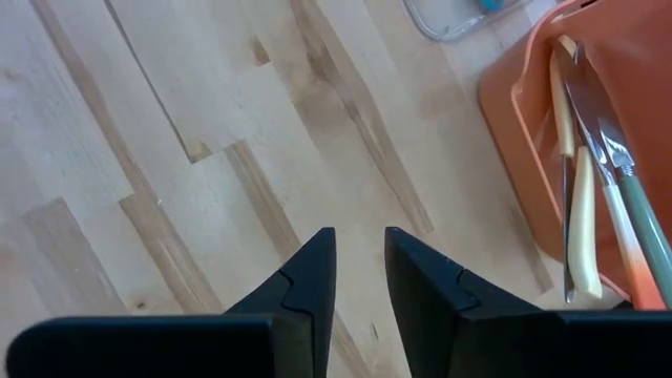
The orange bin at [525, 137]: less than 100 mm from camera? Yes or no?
No

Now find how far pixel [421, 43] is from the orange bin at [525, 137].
111 mm

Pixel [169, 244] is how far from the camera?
247 mm

